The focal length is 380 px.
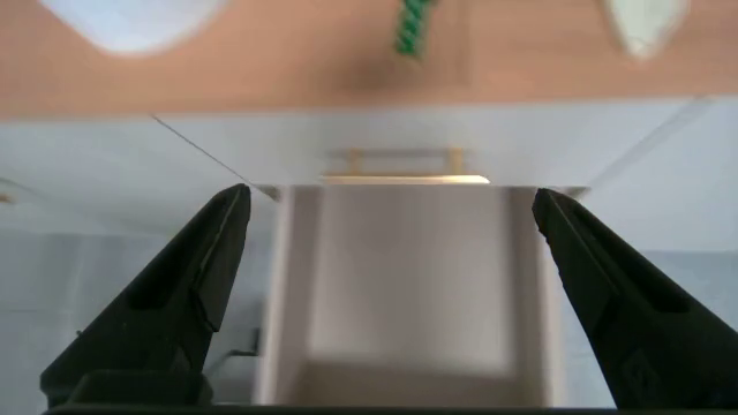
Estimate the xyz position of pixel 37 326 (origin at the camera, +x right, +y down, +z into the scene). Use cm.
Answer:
(-84.7, 30.3, 96.9)

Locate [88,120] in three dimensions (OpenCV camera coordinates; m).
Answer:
(-0.198, -0.063, 0.267)

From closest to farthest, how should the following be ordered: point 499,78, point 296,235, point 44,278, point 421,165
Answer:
1. point 499,78
2. point 421,165
3. point 296,235
4. point 44,278

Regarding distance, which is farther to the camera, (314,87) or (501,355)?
(501,355)

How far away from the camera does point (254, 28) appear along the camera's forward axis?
263mm

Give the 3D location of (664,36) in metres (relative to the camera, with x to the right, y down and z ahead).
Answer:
(0.169, -0.098, 0.213)

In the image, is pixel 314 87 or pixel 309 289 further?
pixel 309 289

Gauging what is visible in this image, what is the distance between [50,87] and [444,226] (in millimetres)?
493

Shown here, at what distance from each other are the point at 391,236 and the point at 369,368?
0.660 ft

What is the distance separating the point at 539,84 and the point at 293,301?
1.288 feet

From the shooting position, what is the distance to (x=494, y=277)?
1.861ft

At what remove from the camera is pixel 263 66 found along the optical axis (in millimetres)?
253

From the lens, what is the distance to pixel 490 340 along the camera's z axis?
21.53 inches

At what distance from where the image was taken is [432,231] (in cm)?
59.9

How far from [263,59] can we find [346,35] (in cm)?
5.8

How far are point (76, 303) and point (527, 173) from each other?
48.68 inches

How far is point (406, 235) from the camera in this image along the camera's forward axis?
60.4 cm

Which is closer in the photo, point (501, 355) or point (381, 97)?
point (381, 97)

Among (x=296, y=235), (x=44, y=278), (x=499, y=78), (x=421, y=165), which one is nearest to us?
(x=499, y=78)

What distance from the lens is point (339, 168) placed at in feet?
1.09

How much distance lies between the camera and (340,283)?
1.977 feet

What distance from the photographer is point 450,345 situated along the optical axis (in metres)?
0.56

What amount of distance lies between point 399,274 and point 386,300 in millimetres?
44
